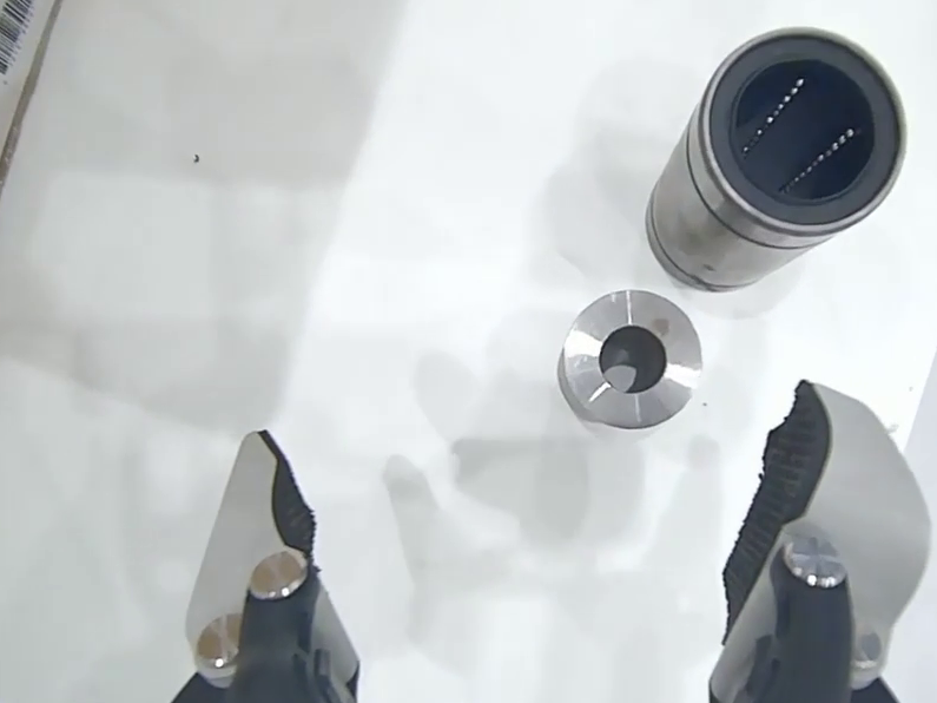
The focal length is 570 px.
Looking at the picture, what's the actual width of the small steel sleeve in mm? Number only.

39

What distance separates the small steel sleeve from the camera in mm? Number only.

156

